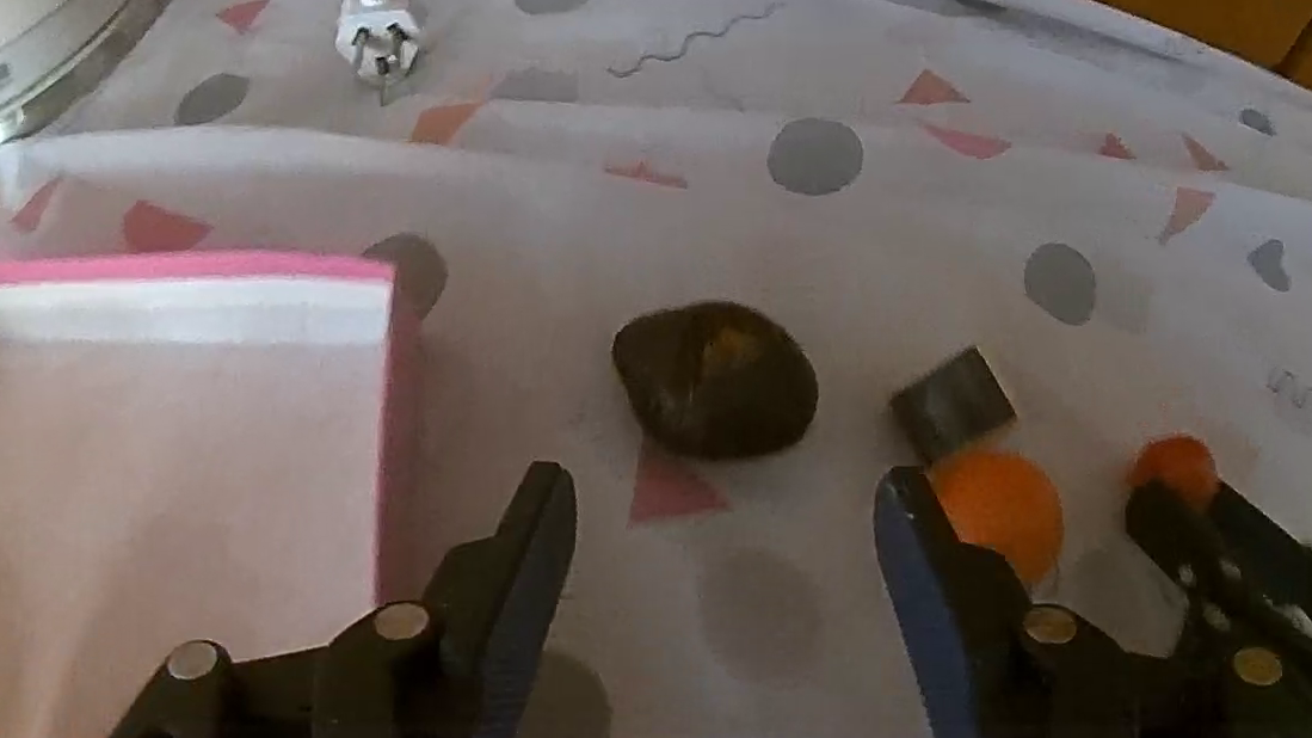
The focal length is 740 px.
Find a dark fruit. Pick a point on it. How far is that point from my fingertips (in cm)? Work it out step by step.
Where the fingertips would meet: pixel (719, 475), depth ≈ 13.1 cm
Dark fruit: pixel (713, 376), depth ≈ 16.7 cm
Ahead = object depth - fingertip depth = 16.7 - 13.1 = 3.6 cm
Right of the fingertips ≈ -0.2 cm
Down from the fingertips ≈ -1.4 cm
Total distance = √(ahead² + right² + down²) = √(3.6² + (-0.2)² + (-1.4)²) = 3.9 cm
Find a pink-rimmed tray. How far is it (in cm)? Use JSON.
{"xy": [131, 276], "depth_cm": 14.7}
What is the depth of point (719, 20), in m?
0.286
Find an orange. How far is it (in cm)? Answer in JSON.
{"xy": [1004, 509], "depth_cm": 15.1}
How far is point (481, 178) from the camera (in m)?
0.202
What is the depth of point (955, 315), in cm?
22.4
